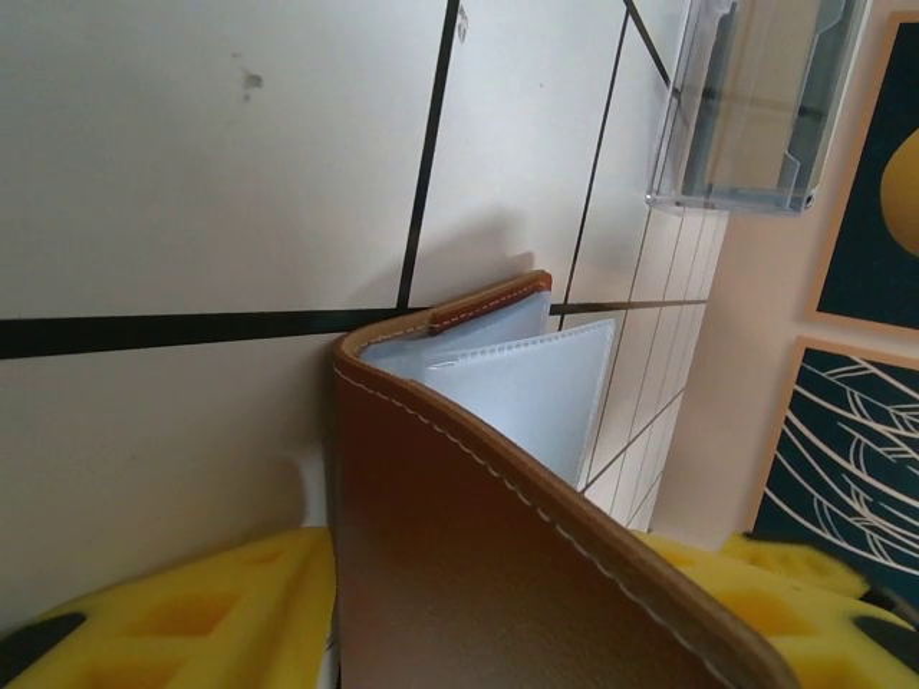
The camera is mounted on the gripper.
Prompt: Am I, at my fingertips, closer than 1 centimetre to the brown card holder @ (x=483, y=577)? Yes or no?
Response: no

